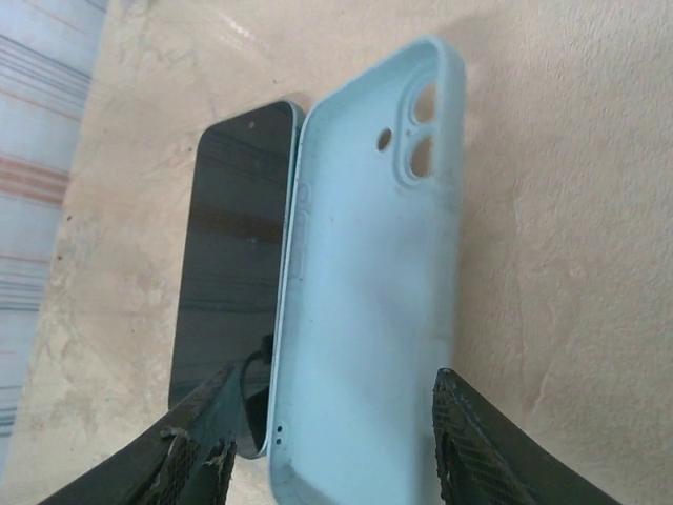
What's the range from the camera to the point at x=648, y=235?
Answer: 10.0 cm
Which one is more in the foreground, the case at x=368, y=285 or the phone at x=237, y=264?
Answer: The case
I want to know how far the point at x=641, y=425 is from the camera.
Answer: 9.5 cm
More than 10 cm between the camera and the point at x=319, y=303?
Answer: Yes
I need the depth offset of the point at x=139, y=82 relative to the point at x=563, y=38, please.
Answer: 17.6 cm
I'd like to know the distance between the case at x=368, y=285 and the phone at x=237, y=264.
Answer: 6.6 cm
